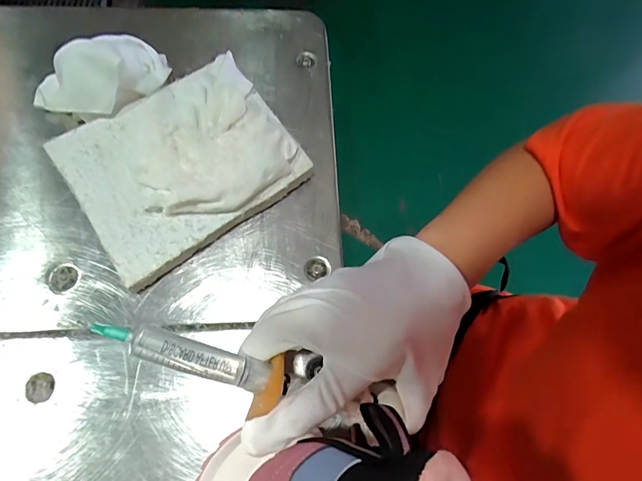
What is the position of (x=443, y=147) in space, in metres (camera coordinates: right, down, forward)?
(0.254, -0.193, 0.797)

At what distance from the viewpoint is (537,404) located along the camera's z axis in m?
0.259

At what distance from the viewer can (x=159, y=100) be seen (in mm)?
303

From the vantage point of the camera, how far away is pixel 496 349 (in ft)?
1.155

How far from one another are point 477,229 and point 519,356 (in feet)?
0.404

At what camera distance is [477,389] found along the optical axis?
33.6cm

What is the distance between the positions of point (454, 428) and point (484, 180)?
20.7 cm

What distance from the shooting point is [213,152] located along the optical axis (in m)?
0.286

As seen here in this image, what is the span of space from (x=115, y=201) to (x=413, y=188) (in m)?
0.788

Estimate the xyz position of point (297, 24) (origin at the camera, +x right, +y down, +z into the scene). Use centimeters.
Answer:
(-2.2, -20.6, 36.8)

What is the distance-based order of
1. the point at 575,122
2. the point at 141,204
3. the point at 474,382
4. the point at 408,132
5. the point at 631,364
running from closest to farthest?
the point at 631,364 → the point at 141,204 → the point at 575,122 → the point at 474,382 → the point at 408,132

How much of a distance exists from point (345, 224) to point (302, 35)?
2.675ft

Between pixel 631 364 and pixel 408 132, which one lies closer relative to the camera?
pixel 631 364

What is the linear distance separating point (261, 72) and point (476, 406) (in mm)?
345

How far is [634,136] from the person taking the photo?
0.835 ft

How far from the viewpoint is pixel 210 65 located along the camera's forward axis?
0.318m

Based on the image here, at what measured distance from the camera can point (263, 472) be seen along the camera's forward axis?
0.591ft

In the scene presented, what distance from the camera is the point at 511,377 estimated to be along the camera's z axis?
0.307 m

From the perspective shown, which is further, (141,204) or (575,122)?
(575,122)

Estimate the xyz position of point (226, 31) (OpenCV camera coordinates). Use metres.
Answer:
(-0.086, -0.190, 0.349)

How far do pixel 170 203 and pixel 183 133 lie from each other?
0.060m

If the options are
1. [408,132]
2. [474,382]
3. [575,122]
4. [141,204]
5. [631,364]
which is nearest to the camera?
[631,364]

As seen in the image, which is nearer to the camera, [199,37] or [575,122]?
[575,122]
